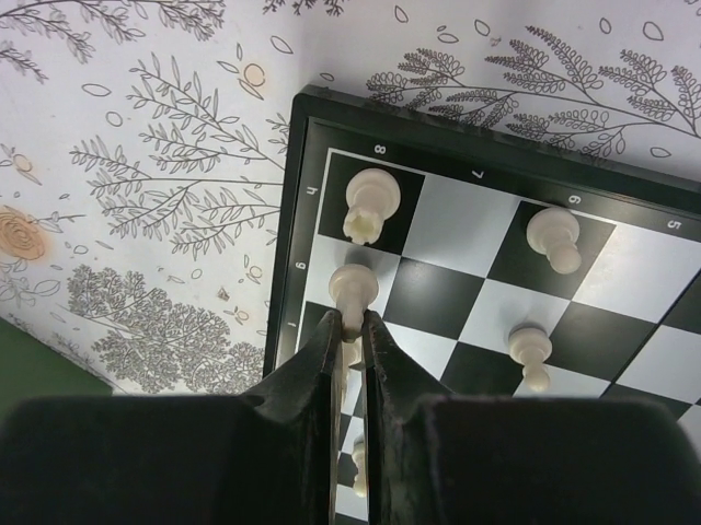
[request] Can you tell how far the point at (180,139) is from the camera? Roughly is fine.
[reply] approximately 6 inches
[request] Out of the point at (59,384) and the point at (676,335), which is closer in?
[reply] the point at (676,335)
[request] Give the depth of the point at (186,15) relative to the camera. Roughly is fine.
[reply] approximately 6 inches
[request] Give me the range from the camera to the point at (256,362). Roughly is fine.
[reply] approximately 9 inches
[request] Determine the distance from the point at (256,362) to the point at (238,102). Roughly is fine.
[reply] approximately 5 inches
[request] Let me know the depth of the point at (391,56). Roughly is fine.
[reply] approximately 5 inches
